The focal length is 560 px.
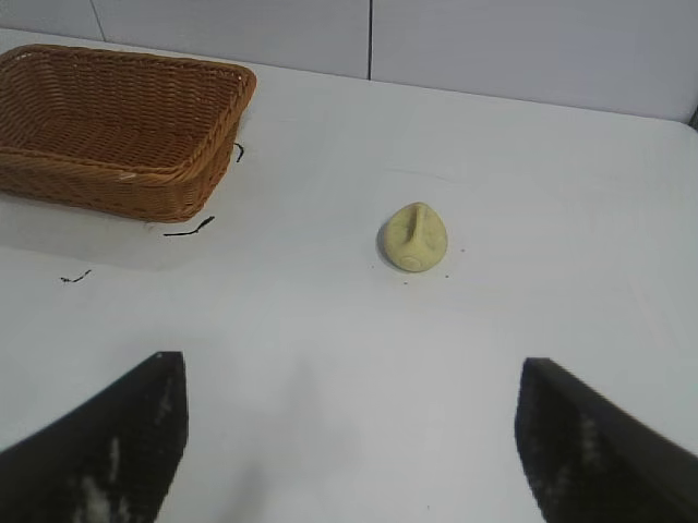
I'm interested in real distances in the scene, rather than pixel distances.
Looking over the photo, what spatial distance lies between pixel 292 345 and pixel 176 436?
309 mm

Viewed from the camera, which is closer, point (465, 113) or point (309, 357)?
point (309, 357)

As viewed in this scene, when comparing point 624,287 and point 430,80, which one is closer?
point 624,287

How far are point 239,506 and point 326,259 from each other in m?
0.212

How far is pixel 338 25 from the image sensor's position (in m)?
0.671

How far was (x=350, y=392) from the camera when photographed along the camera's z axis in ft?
1.291

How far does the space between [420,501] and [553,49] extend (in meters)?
0.510

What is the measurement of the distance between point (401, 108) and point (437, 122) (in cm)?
5.0

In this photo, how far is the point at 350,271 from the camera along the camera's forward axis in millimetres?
476

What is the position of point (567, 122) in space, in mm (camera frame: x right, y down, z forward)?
(249, -147, 652)

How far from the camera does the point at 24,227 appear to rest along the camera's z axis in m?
0.505

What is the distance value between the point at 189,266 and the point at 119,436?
401 millimetres

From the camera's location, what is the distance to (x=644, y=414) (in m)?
0.387

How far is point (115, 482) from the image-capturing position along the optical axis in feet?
0.289

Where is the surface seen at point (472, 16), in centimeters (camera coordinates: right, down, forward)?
(13.4, -25.9, 62.7)

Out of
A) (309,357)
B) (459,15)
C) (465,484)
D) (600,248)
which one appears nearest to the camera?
(465,484)

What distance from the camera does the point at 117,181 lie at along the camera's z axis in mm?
441

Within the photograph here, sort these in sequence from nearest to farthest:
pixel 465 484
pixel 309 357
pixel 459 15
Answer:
pixel 465 484
pixel 309 357
pixel 459 15

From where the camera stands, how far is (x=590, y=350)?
1.394ft

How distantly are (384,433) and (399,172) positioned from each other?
28.8cm

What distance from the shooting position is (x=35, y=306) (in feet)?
1.449

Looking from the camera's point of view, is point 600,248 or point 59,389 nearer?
point 59,389

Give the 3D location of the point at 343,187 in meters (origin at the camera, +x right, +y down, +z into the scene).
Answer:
(-0.010, -0.061, 0.557)
